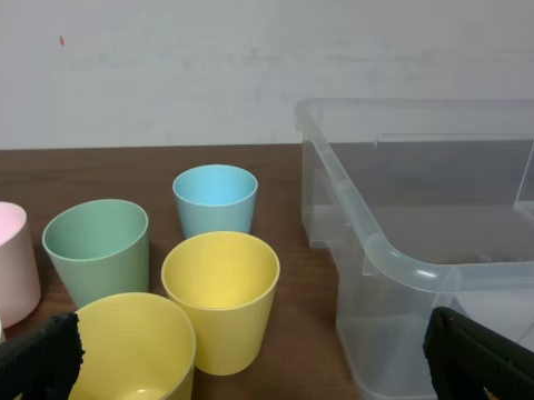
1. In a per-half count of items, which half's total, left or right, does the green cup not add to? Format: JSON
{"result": "right"}
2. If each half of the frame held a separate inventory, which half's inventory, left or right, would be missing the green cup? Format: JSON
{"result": "right"}
